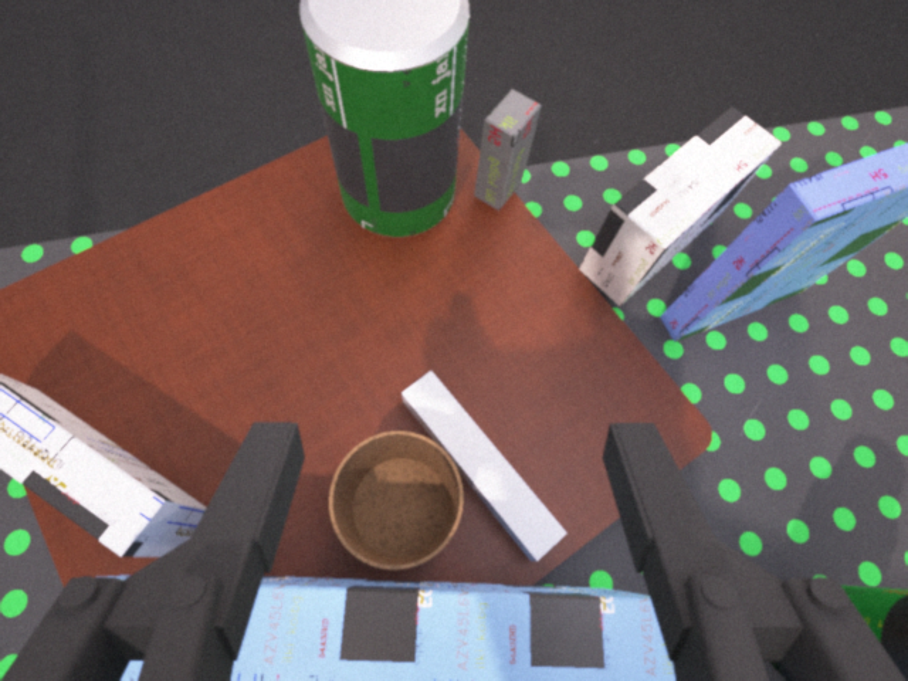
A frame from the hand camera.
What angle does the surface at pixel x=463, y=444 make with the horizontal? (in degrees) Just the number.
0
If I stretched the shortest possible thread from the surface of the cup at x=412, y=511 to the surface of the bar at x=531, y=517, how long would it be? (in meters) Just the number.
0.007
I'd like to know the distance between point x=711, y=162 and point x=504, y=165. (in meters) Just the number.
0.101
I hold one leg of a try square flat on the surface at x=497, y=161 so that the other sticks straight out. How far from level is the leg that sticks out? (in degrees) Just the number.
0
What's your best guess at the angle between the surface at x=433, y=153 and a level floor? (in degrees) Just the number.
90
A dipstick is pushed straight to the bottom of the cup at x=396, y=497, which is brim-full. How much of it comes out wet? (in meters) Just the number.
0.041
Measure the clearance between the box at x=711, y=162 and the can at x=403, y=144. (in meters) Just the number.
0.081
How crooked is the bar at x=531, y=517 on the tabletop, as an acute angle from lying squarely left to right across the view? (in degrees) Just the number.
51
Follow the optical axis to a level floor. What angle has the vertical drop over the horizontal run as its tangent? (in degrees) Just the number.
68
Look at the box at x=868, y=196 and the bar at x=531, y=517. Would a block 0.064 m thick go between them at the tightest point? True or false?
True
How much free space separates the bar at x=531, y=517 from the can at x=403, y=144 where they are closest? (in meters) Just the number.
0.084
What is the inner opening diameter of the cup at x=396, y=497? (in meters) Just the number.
0.050
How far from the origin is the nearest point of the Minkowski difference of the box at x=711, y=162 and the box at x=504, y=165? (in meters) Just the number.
0.058
